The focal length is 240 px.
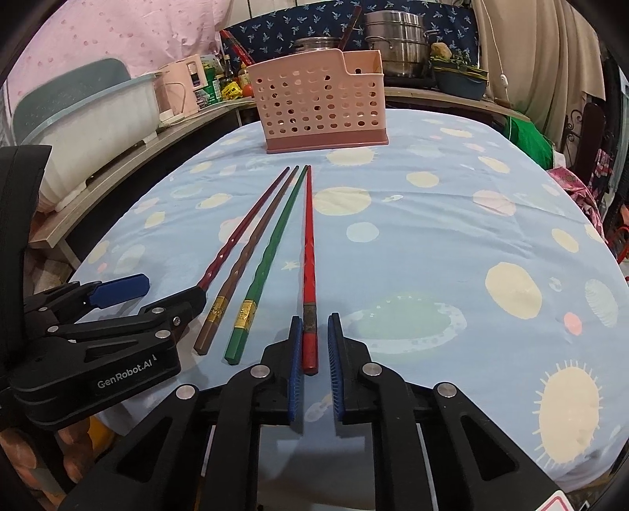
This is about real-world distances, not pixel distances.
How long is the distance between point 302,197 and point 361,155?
11.7 cm

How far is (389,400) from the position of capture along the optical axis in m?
0.061

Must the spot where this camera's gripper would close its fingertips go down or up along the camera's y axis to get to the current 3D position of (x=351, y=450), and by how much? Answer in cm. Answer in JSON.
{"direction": "down", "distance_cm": 4.3}

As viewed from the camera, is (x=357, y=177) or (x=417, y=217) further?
(x=357, y=177)

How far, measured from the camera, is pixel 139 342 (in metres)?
0.080

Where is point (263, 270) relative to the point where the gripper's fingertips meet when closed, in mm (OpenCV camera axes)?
(-36, -32, 34)

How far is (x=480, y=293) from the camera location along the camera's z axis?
12.5 cm

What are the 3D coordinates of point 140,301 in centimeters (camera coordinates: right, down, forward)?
(-14.8, 3.1, 16.4)

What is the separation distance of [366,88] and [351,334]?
0.299 metres

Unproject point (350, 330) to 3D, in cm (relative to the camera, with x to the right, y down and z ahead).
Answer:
(1.8, 3.5, 12.6)

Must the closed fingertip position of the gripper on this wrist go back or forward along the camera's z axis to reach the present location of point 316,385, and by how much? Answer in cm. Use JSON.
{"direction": "back", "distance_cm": 2.2}

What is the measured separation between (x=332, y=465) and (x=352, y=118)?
0.355 metres

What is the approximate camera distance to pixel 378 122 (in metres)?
0.287

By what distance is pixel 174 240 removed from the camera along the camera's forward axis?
0.216m

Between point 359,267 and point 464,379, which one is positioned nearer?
point 464,379

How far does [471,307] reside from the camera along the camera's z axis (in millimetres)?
120

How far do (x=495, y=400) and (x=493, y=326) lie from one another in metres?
0.044

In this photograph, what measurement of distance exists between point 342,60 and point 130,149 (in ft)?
1.790

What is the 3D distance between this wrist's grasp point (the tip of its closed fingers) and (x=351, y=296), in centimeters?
2.9

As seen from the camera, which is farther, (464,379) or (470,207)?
(470,207)

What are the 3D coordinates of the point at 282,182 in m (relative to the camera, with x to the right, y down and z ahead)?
(-0.038, -0.092, 0.262)

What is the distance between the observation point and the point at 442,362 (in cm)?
10.3

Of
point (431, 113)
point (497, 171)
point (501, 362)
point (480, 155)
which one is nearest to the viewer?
point (501, 362)

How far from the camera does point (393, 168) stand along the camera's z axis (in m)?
0.250

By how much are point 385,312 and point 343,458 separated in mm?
80

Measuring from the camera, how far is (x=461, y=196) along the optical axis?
0.643ft

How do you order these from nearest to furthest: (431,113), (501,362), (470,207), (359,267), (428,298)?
(501,362) → (428,298) → (359,267) → (470,207) → (431,113)
